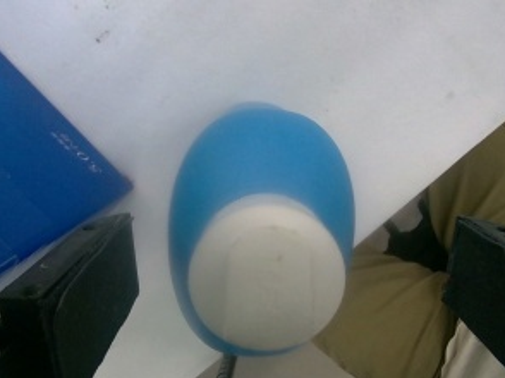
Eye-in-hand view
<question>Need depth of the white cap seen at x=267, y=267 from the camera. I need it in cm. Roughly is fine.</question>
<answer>7 cm</answer>
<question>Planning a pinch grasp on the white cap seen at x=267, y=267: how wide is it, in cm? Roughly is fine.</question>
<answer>3 cm</answer>
